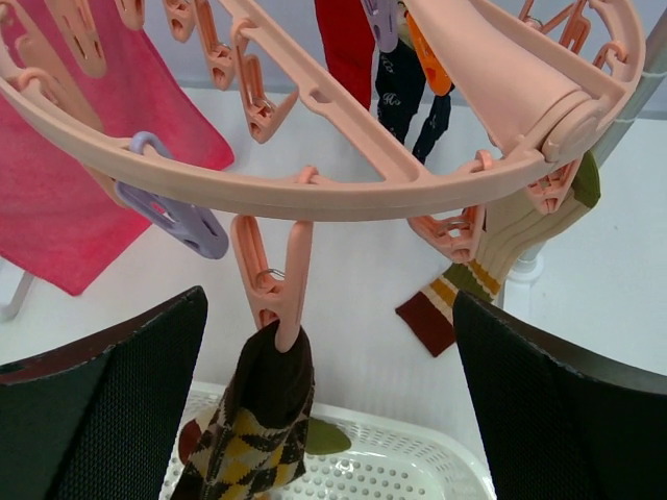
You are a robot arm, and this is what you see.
Point (x=467, y=389) and point (x=610, y=17): which of them is farther from the lens? -> point (x=467, y=389)
So how far away from us is point (x=167, y=76) in this picture? Answer in m. -> 0.448
Tell me which of point (x=553, y=430) and point (x=7, y=234) is more distant from the lens. -> point (x=7, y=234)
